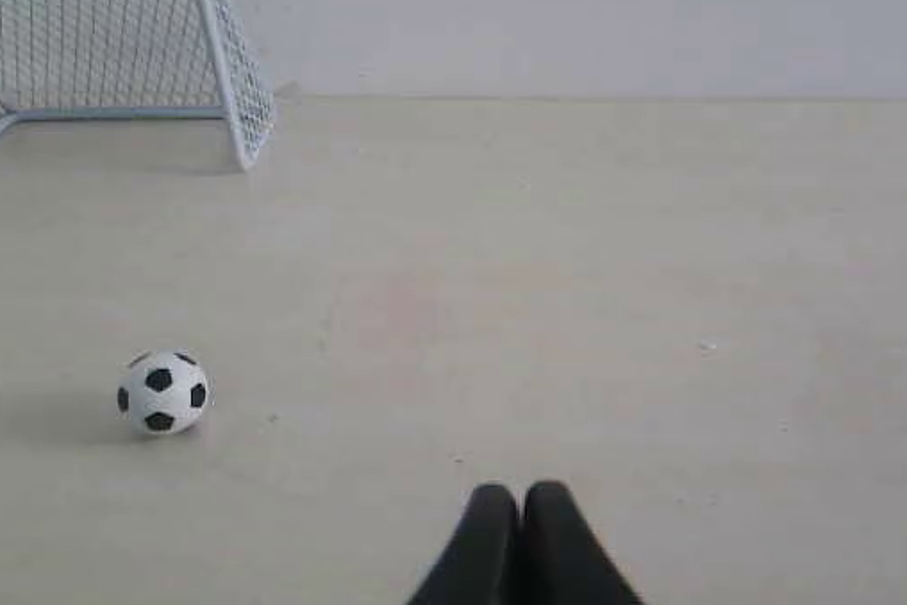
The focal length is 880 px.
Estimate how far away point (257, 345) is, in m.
0.435
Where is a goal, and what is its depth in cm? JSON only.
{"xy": [75, 43], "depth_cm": 63.3}
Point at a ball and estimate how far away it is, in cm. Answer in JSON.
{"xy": [163, 393], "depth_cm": 36.7}
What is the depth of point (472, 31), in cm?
64.2
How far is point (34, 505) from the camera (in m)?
0.355
